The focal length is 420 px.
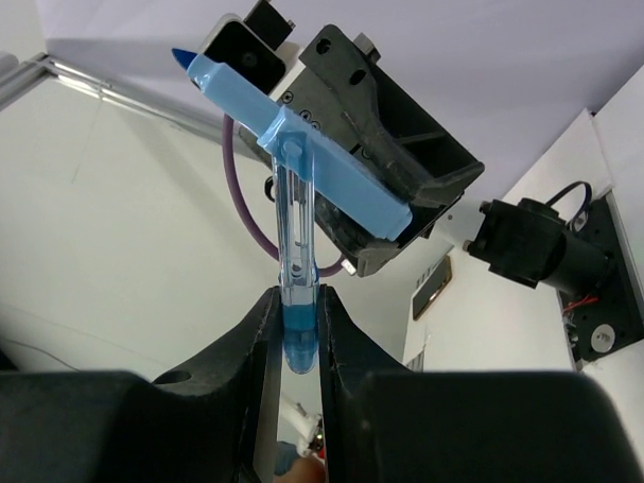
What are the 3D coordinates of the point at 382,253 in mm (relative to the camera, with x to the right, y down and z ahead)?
(28, 5, 193)

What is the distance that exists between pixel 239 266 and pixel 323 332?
107.9 cm

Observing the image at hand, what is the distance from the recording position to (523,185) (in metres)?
0.712

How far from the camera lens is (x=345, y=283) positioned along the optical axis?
1068 mm

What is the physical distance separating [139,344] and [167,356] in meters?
0.126

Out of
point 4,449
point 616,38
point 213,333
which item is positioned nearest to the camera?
point 4,449

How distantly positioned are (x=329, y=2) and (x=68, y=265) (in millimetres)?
1251

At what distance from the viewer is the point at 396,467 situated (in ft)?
0.097

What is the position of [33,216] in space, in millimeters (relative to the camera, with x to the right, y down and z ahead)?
(-852, -75, 1216)

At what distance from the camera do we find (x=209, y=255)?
1.144m

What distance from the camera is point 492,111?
659 mm

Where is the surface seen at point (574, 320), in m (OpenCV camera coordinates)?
(0.289, 0.090, 0.478)

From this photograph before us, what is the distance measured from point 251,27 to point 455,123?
0.539 metres

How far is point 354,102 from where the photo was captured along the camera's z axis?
17.6 centimetres

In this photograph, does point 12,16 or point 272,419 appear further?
point 12,16

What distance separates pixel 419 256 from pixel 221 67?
853 mm

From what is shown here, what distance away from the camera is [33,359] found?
2357mm

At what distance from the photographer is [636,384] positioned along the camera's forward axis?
0.378 metres

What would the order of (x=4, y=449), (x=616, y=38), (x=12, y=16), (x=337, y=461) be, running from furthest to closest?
(x=12, y=16) > (x=616, y=38) > (x=337, y=461) > (x=4, y=449)

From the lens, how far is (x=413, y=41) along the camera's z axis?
2.016 ft

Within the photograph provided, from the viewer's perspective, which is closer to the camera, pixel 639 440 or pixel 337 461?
pixel 337 461

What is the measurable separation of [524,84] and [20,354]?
2779 mm

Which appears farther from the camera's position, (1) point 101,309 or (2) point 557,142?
(1) point 101,309
